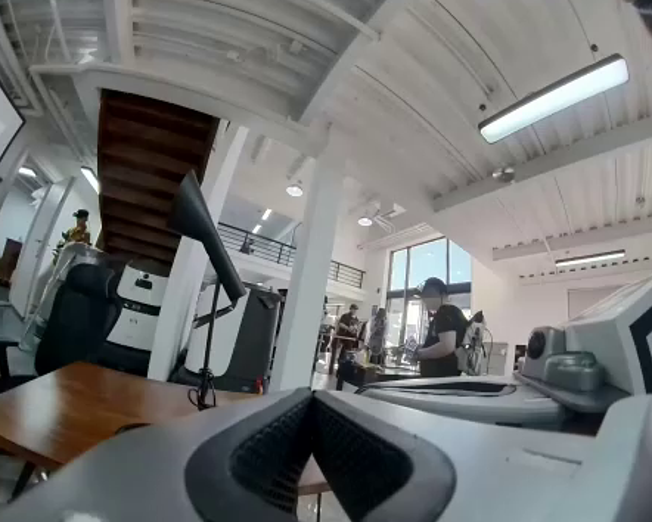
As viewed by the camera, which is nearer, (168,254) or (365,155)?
(365,155)

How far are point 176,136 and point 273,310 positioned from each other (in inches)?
78.28

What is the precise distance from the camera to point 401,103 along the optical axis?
5.265 ft

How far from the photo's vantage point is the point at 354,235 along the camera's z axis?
23.128ft

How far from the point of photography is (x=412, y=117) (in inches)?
67.20

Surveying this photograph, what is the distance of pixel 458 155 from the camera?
196.2 cm

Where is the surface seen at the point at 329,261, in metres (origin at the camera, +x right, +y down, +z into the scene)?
(0.028, 0.005, 1.646)

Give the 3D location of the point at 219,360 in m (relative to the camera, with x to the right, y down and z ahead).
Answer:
(-0.814, 0.755, 1.478)

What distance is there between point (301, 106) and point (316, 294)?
1.598 metres

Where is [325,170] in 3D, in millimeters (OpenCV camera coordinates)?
(0, -761, 1816)

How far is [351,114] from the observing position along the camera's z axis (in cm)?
179.7

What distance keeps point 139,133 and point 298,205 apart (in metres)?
5.240

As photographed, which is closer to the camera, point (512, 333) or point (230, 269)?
point (230, 269)

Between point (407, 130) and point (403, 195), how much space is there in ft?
2.436

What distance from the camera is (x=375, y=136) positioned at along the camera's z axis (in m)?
1.987

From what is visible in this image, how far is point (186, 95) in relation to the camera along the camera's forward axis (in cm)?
139.2

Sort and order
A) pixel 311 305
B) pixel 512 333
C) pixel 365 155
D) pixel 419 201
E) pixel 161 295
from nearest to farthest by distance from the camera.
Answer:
pixel 311 305 < pixel 161 295 < pixel 365 155 < pixel 419 201 < pixel 512 333

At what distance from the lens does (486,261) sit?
11.771 feet

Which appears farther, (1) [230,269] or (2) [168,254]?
(2) [168,254]

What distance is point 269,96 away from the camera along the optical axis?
64.29 inches

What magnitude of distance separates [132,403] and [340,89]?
7.309 feet

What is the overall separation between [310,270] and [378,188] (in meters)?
1.306

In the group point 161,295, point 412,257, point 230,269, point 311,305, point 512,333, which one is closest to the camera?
point 230,269
